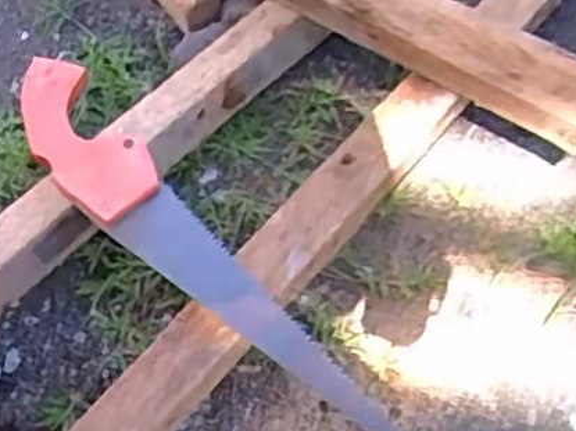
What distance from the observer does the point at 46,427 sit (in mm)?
637

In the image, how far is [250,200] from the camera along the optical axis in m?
0.736

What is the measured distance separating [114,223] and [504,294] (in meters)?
0.302

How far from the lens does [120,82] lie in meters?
0.794

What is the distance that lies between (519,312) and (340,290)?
0.133 metres

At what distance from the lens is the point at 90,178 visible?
65.8 cm

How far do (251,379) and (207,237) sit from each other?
123 mm

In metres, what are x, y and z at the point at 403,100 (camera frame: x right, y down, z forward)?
(0.091, -0.093, 0.722)

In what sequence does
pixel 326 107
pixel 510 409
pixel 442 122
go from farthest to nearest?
pixel 326 107 > pixel 442 122 > pixel 510 409

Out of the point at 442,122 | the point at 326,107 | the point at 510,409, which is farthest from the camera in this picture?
the point at 326,107

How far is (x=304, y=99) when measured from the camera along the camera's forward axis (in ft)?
2.611

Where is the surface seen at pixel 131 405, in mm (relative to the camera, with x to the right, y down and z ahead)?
(-105, 127, 564)

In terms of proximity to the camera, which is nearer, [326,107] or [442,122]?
[442,122]

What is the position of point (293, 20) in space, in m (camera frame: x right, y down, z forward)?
(0.003, -0.171, 0.766)

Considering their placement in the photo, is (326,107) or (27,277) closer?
(27,277)

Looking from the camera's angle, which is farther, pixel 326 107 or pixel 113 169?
pixel 326 107

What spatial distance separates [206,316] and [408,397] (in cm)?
16.9

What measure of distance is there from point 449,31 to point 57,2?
40.8 cm

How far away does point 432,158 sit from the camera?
30.03 inches

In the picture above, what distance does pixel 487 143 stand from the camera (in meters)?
0.770

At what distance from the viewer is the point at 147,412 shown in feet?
1.842

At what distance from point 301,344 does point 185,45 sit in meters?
0.373

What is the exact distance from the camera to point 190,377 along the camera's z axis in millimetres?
574
